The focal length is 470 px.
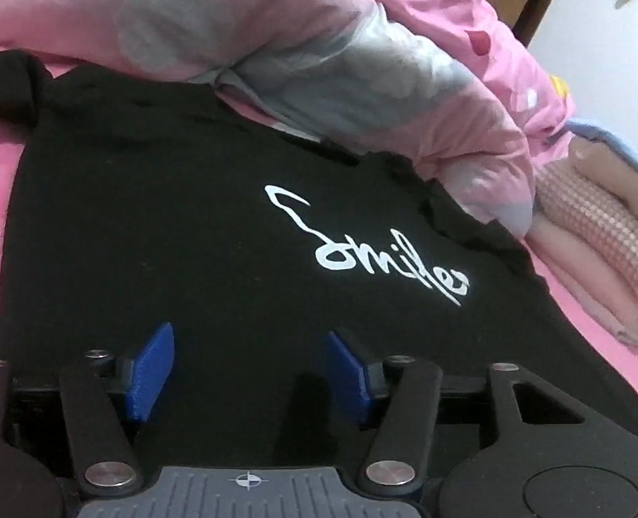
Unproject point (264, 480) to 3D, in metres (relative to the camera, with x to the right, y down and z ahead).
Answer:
(-0.007, 0.032, 0.064)

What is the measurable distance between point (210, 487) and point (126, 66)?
0.384 m

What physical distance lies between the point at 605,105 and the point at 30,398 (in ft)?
6.461

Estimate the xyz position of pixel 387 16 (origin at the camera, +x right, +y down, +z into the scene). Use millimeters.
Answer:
(81, -258, 463)

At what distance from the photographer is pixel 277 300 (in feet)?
0.657

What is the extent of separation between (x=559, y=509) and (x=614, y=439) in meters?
0.022

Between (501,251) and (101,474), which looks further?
(501,251)

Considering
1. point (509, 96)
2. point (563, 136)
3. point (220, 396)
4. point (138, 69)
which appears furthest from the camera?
point (563, 136)

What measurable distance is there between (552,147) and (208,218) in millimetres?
724

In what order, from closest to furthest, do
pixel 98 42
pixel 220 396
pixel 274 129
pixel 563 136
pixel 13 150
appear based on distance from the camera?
pixel 220 396 → pixel 13 150 → pixel 98 42 → pixel 274 129 → pixel 563 136

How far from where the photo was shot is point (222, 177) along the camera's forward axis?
10.65 inches

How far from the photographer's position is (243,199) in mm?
263

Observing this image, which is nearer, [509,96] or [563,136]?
[509,96]

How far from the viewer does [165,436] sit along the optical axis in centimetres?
11.1

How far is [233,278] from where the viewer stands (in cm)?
19.5

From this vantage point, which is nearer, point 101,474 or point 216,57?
point 101,474

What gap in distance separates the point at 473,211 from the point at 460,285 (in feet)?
0.830

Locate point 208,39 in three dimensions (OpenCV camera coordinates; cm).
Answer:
(-9.6, -19.9, 39.0)

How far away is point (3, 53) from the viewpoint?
0.181m

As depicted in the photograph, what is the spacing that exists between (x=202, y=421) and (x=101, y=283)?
5.9cm

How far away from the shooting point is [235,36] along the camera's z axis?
1.316 feet

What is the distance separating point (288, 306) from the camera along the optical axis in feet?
0.659

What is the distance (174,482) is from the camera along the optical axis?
61 millimetres
